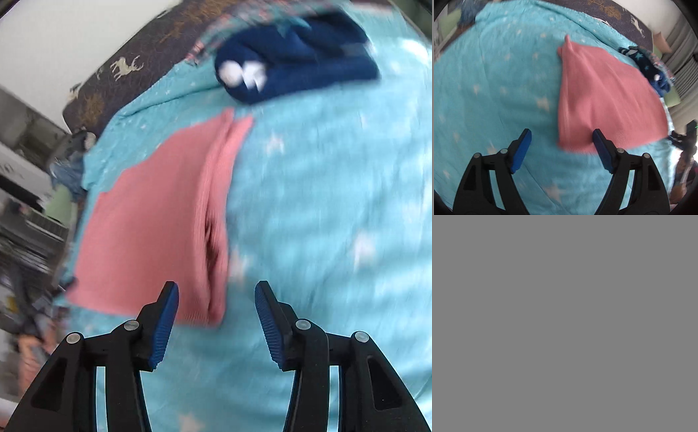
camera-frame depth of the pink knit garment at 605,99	14.0 centimeters
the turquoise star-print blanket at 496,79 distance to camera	17.9 centimeters
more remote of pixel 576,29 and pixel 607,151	Pixel 576,29
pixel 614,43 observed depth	53.2 centimeters
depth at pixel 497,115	13.6 centimeters
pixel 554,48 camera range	22.4 centimeters
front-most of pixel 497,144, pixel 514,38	Pixel 497,144
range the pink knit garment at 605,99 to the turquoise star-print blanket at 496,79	21.2 centimeters
